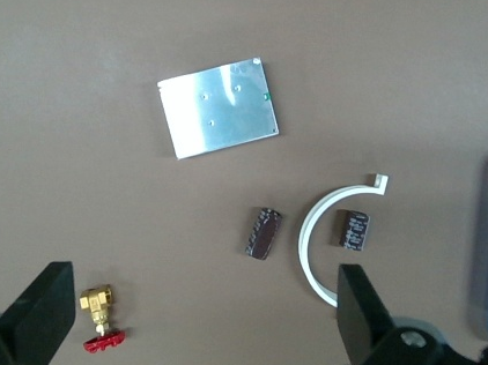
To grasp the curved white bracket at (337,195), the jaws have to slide right.
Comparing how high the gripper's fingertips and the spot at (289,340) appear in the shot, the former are higher.
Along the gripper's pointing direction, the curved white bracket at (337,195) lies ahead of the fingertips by 405 mm.
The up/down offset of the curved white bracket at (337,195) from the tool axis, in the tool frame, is 72 mm down.
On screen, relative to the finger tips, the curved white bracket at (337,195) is higher.
